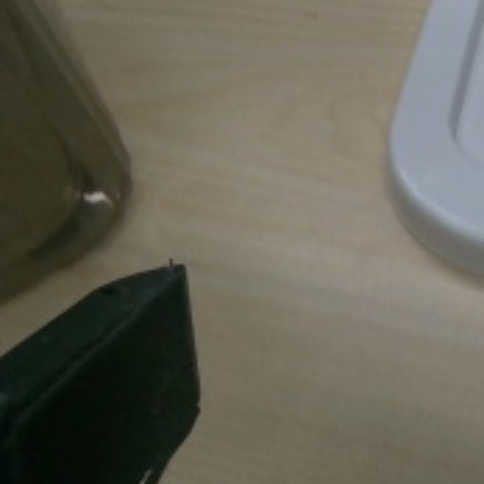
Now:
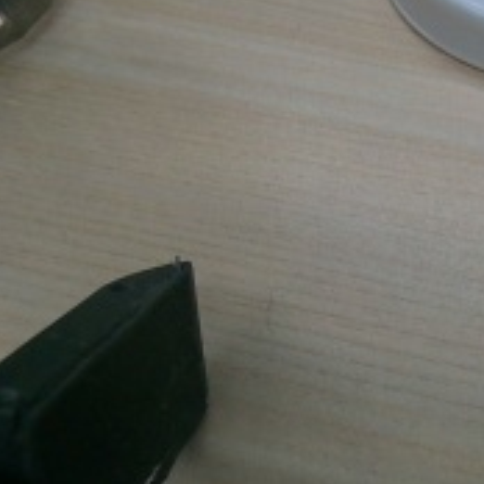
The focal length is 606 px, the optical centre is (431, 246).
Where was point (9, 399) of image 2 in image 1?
on the gripper
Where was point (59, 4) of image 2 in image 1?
[128, 211]
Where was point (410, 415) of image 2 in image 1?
out of view
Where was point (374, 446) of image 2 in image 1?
out of view
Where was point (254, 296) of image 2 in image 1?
[272, 479]
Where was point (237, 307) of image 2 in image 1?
out of view
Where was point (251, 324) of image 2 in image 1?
out of view
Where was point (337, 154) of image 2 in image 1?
[343, 348]
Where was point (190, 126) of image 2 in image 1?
[226, 323]
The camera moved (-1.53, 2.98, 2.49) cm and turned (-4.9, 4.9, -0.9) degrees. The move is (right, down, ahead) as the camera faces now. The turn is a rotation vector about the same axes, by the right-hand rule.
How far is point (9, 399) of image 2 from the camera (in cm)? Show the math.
Match in image 1: it moves with the camera, so can't triangulate
Depth by eye ≈ 5.5 cm
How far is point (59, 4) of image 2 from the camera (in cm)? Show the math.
Match in image 1: (128, 211)
Lens distortion: small
With the camera's turn undone = (128, 211) rotated by (4.9, -4.9, 0.9) degrees = (58, 150)
Parallax in y = 150 − 4 = 146 px
Pixels from centre = 150 − 246 = -96 px
Depth = (focal length × move down − pixels from centre × move ahead) / parallax = (606 × 2.98 − (-96) × 2.49) / 146 = (1805.88 − (-239.04)) / 146 = 2044.92 / 146 = 14.0 cm
